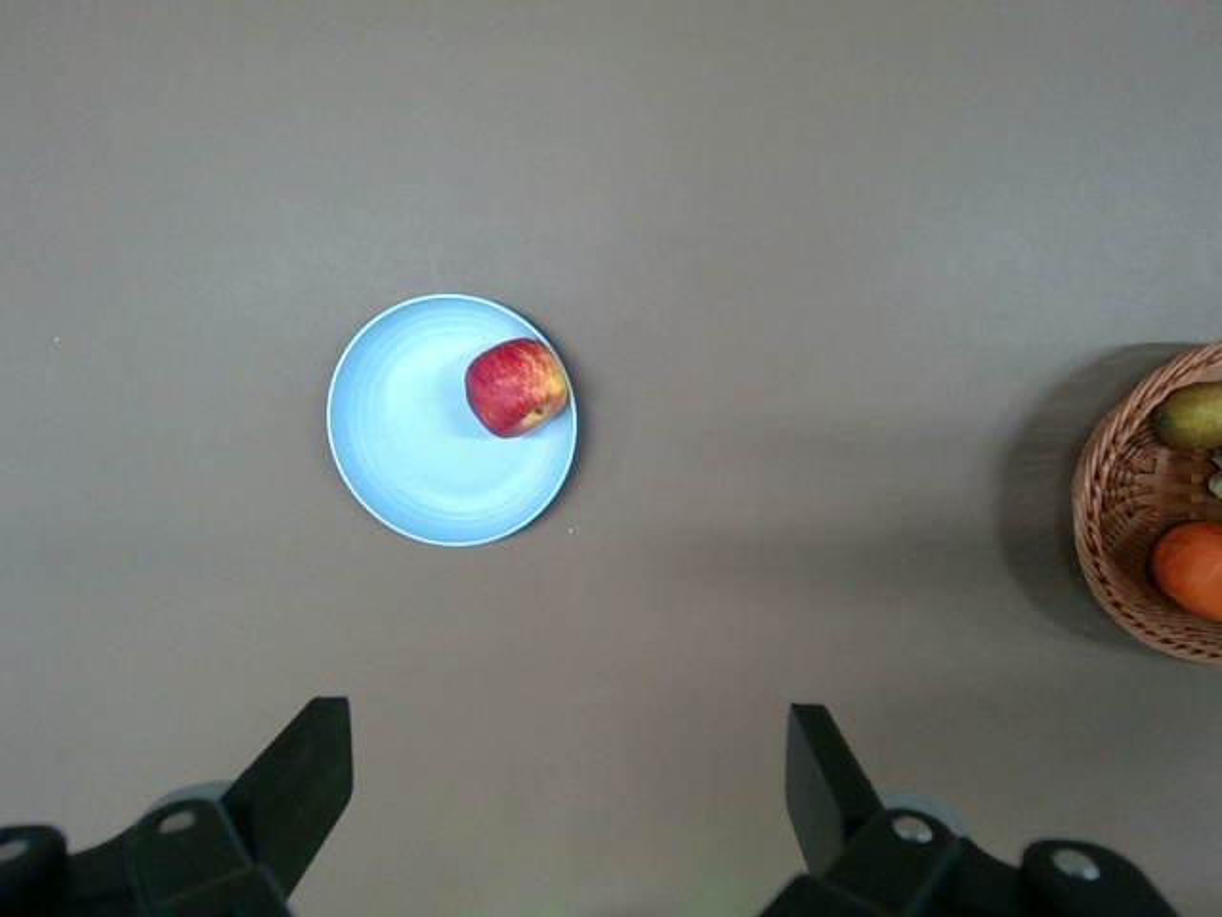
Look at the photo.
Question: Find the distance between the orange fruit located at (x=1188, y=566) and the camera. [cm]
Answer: 53 cm.

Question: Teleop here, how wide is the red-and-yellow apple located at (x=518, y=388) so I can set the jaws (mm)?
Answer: 71 mm.

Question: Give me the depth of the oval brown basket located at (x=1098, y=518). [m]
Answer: 0.54 m.

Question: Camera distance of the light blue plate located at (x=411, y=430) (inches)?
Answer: 24 in.

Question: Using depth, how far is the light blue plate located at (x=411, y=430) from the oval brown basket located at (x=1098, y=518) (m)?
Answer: 0.53 m.

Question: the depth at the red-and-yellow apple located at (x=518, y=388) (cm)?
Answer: 53 cm.

